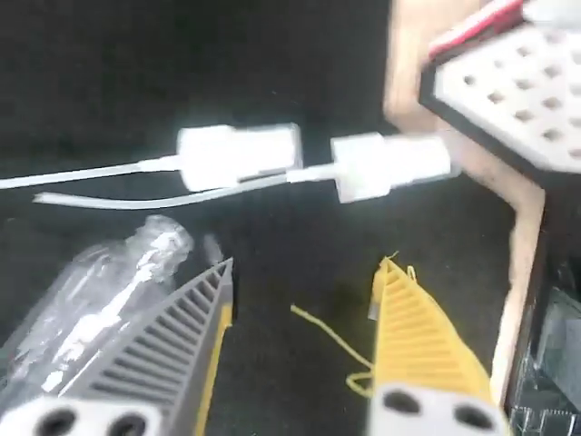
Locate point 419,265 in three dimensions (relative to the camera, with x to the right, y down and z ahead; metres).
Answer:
(0.055, 0.020, 0.162)

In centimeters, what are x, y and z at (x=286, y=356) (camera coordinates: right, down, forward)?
(0.3, 6.0, 17.6)

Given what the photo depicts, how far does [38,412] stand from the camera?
0.230ft

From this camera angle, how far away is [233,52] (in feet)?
0.534

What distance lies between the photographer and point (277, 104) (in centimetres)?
16.2

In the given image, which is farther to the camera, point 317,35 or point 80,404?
point 317,35

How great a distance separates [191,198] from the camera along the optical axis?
17.3 cm

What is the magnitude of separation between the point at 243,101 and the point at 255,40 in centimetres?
2.3

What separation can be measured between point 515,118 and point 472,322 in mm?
78

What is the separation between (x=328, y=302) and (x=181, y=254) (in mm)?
65

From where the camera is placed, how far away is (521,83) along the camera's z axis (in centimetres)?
13.8

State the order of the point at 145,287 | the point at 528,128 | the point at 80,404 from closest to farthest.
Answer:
the point at 80,404 → the point at 528,128 → the point at 145,287

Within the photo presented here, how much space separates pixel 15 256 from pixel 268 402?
0.133 meters

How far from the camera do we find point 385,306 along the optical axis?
4.36 inches

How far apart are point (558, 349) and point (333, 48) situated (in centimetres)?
14.1

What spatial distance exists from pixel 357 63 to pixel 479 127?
0.050 m

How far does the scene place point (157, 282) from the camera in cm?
17.7

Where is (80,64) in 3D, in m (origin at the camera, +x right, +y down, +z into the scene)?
(-0.084, -0.063, 0.175)

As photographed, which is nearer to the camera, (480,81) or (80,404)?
(80,404)

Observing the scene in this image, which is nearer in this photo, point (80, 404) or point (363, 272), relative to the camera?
point (80, 404)

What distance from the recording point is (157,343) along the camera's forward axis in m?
0.095

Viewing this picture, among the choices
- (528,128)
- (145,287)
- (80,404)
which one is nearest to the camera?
(80,404)

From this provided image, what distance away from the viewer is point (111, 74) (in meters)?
0.173
